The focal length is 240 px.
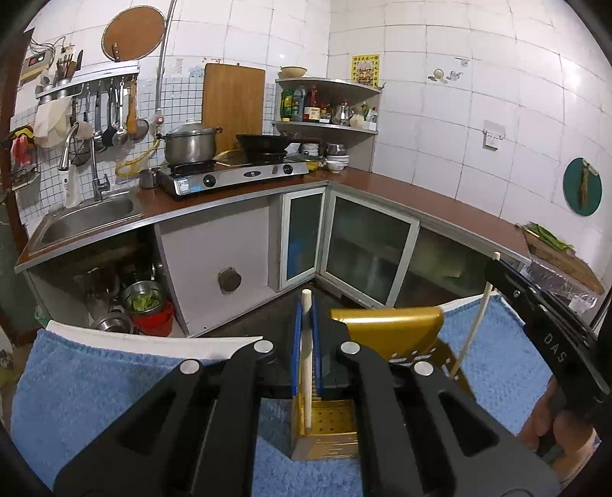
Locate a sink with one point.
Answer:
(91,216)

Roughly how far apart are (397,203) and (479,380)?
87.0 cm

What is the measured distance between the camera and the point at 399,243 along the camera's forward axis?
1082mm

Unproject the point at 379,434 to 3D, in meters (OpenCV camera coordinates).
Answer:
(0.018, 0.046, 0.041)

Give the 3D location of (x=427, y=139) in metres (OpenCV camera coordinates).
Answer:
(0.801, -0.685, 1.292)

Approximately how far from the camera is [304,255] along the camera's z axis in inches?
55.82

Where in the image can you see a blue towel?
(95,386)

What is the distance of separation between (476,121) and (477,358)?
1397 mm

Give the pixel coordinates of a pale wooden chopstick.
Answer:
(306, 363)

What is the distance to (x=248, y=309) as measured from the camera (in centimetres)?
125.2

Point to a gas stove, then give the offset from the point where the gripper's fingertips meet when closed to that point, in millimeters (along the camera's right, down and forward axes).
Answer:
(236,176), offset (-290, -320, 814)

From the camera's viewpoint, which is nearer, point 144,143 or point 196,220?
point 196,220

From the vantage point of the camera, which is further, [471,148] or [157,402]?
[471,148]

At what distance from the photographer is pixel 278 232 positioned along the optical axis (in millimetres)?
1187

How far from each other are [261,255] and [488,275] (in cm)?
116.5

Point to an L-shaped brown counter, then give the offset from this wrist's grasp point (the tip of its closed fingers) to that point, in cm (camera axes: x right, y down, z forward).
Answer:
[401,191], offset (54.5, -33.0, 111.0)

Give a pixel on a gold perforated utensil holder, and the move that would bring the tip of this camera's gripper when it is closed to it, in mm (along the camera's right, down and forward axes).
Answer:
(386, 329), offset (65, 33, 42)

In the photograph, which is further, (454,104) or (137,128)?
(454,104)

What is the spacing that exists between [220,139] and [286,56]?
81.5 cm

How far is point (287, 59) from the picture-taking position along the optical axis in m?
1.330

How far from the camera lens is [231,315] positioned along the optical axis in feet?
3.898

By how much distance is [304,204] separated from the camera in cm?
122.3

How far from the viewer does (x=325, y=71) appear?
1.610m
